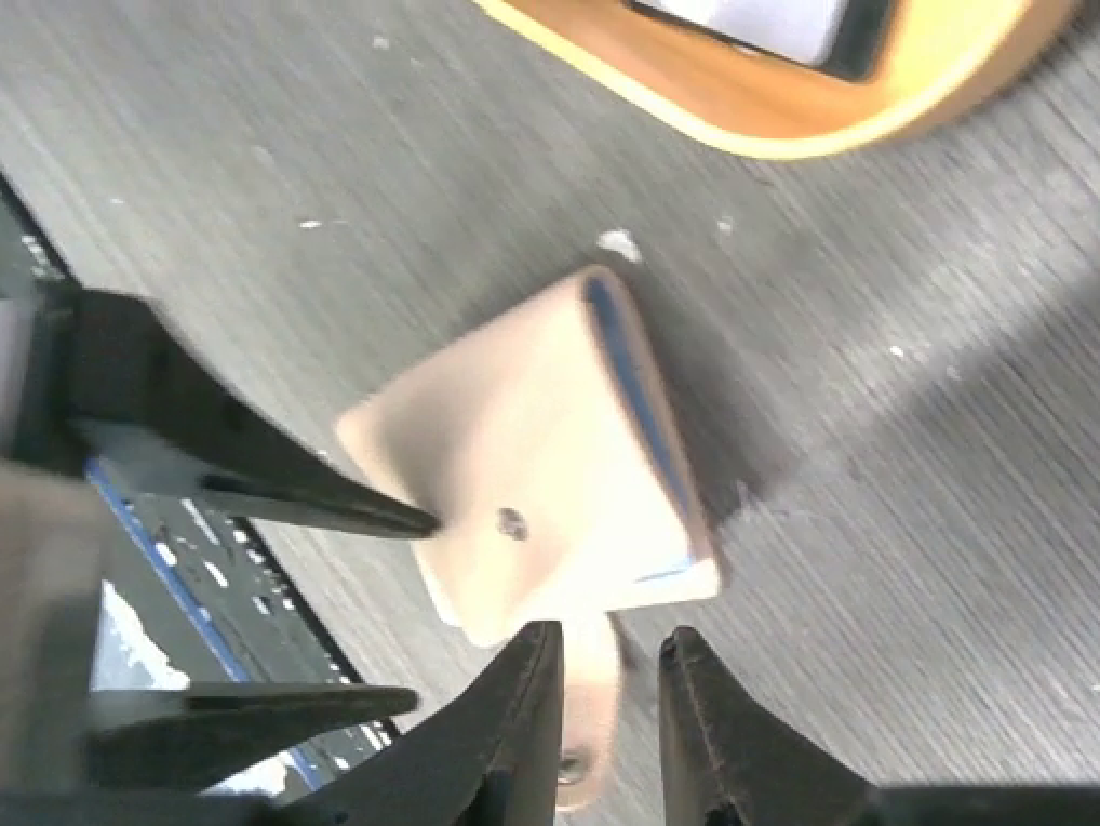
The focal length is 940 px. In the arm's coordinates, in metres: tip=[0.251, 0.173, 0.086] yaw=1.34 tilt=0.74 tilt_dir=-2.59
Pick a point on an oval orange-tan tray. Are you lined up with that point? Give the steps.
Oval orange-tan tray: pixel (982, 55)
Going straight down, the gripper lands at: (795, 505)
Offset right in the picture ≈ 0.041 m
Offset up in the picture ≈ 0.085 m
Picture right, in the arm's axes = (cos(yaw), sin(yaw)) = (cos(1.34), sin(1.34)) = (0.229, 0.973)
Picture up, in the arm's axes = (-sin(yaw), cos(yaw)) = (-0.973, 0.229)
Move = offset right × picture right + offset up × picture up = 0.041 × (0.229, 0.973) + 0.085 × (-0.973, 0.229) = (-0.073, 0.059) m
Goal = tip + move = (0.251, 0.173) + (-0.073, 0.059) = (0.178, 0.232) m
Length of the move = √((-0.073)² + 0.059²) = 0.094 m
Lined up (within 0.02 m)? 0.094 ≥ 0.02, so no
